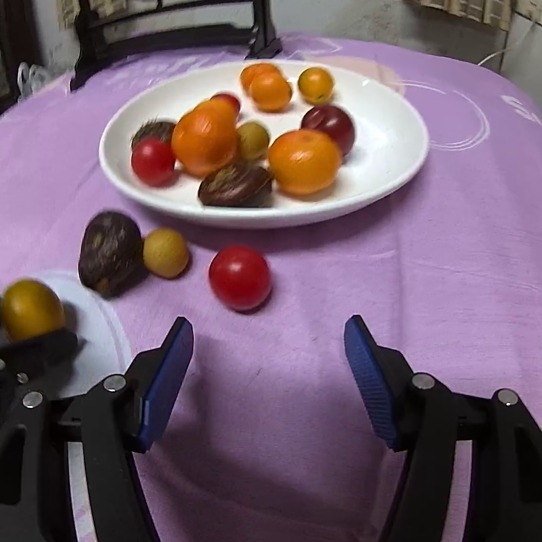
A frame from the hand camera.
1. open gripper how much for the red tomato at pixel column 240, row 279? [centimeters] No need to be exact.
3 cm
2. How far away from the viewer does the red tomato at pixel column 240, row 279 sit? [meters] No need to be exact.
0.13 m
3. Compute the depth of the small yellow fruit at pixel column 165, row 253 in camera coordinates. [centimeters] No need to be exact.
15 cm
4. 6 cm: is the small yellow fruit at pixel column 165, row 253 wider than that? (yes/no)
No
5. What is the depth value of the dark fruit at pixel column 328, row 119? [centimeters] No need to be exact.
19 cm
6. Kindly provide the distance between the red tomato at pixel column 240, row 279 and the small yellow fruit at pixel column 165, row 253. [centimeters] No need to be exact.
5 cm
